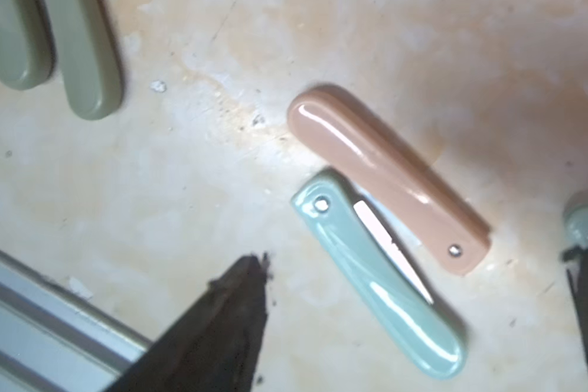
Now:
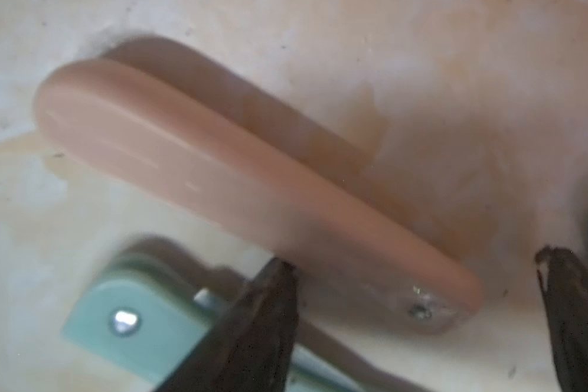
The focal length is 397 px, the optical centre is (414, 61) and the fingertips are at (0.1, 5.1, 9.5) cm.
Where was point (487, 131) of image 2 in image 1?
[501, 155]
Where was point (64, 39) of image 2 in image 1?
[297, 82]
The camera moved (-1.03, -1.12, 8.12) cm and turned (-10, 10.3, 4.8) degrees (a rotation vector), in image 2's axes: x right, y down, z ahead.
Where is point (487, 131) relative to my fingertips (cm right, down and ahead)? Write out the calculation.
In image 1: (501, 155)
Lens distortion: small
With the camera's turn undone = (501, 155) rotated by (10, -10.3, -4.8) degrees = (431, 78)
Parallax in x = 431 - 487 = -56 px
Pixels from centre = 431 - 414 = 17 px
Depth = (focal length * move right - pixels from centre * move ahead) / parallax = (397 * (-1.03) - 17 * 8.12) / (-56) = (-408.91 - 138.04) / (-56) = -546.95 / (-56) = 9.8 cm
Right of the camera = (x - centre x) * depth / focal length = (487 - 414) * 9.8 / 397 = 1.8 cm
Down from the camera = (y - centre y) * depth / focal length = (131 - 61) * 9.8 / 397 = 1.7 cm
Offset = (right, down, depth) - fingertips = (1.8, 1.7, 9.8) - (0.1, 5.1, 9.5) = (1.7, -3.4, 0.3) cm
Between the fingers? no
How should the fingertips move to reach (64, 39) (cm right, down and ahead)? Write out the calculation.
In image 1: (297, 82)
Lens distortion: small
With the camera's turn undone = (297, 82) rotated by (10, -10.3, -4.8) degrees = (213, 25)
Parallax in x = 213 - 64 = 149 px
Pixels from centre = 213 - 414 = -201 px
Depth = (focal length * move right - pixels from centre * move ahead) / parallax = (397 * (-1.03) - (-201) * 8.12) / 149 = (-408.91 - (-1632.12)) / 149 = 1223.21 / 149 = 8.2 cm
Right of the camera = (x - centre x) * depth / focal length = (64 - 414) * 8.2 / 397 = -7.2 cm
Down from the camera = (y - centre y) * depth / focal length = (39 - 61) * 8.2 / 397 = -0.5 cm
Offset = (right, down, depth) - fingertips = (-7.2, -0.5, 8.2) - (0.1, 5.1, 9.5) = (-7.3, -5.6, -1.3) cm
Between the fingers? no
